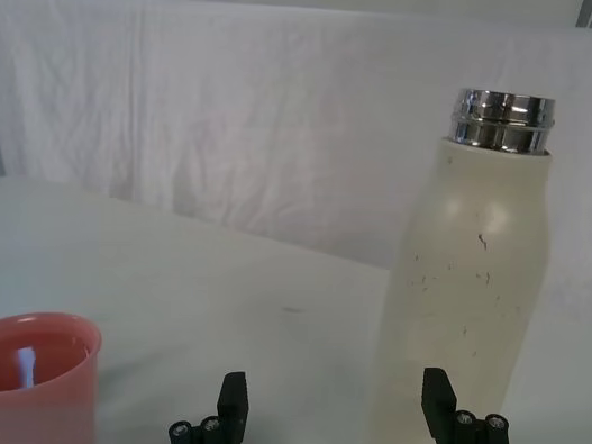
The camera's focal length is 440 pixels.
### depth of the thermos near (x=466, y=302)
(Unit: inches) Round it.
Approx. 7 in.

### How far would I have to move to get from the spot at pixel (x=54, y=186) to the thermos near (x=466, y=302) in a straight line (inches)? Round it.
Approx. 31 in.

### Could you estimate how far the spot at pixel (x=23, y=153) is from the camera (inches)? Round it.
Approx. 35 in.

